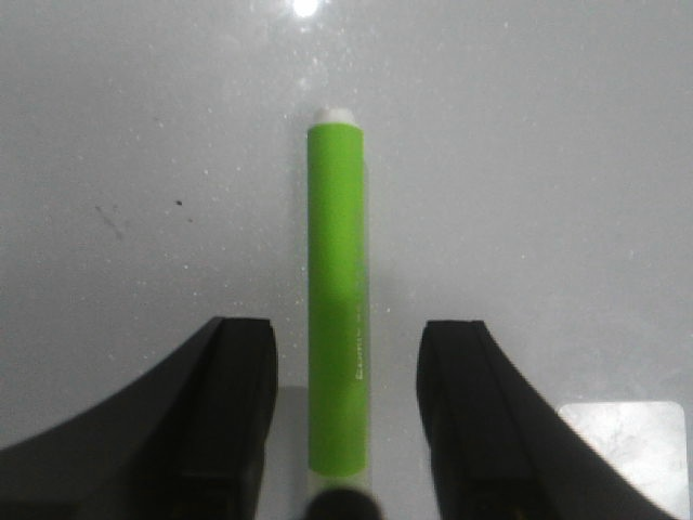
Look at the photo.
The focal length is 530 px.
What depth would a depth sensor at the camera report for pixel [229, 355]?
[A] 8.1 in
[B] 4.0 in
-> B
Which is farther away in this picture, pixel [114, 485] or pixel [88, 156]?
[A] pixel [88, 156]
[B] pixel [114, 485]
-> A
Measure pixel [229, 355] to pixel [88, 156], straight line.
[A] 3.6 in
[B] 0.8 in
[C] 1.6 in
-> A
How far away from the viewer does pixel [287, 276] sit?
[A] 6.0 in
[B] 10.5 in
-> A
Estimate the distance between the camera and pixel [410, 317].
[A] 2.2 in
[B] 3.6 in
[C] 5.9 in
-> C
